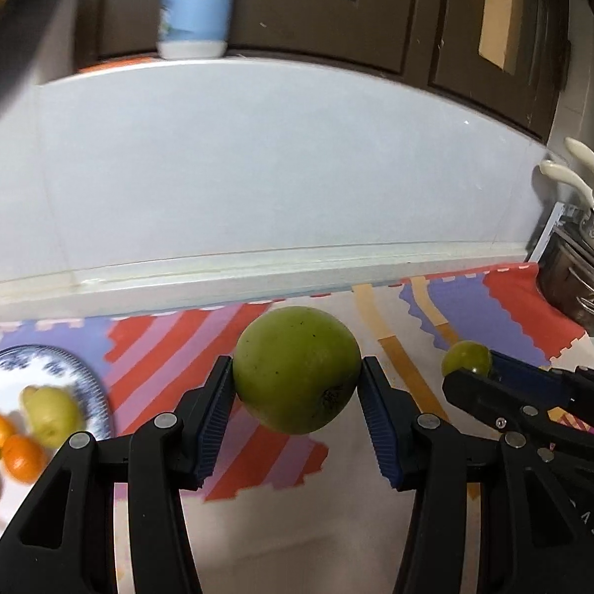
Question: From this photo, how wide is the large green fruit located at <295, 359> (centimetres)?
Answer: about 4.6 cm

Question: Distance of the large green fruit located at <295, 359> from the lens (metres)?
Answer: about 0.096 m

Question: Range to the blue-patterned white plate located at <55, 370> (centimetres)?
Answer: about 21.4 cm

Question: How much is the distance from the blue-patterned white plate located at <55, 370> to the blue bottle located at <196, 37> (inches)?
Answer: about 12.4 in

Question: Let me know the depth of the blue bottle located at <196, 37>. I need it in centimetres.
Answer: about 16.9 cm

